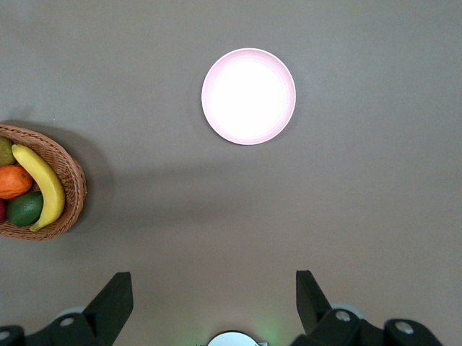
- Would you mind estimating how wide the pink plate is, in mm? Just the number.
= 196
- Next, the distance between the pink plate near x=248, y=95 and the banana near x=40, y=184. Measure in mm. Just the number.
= 488
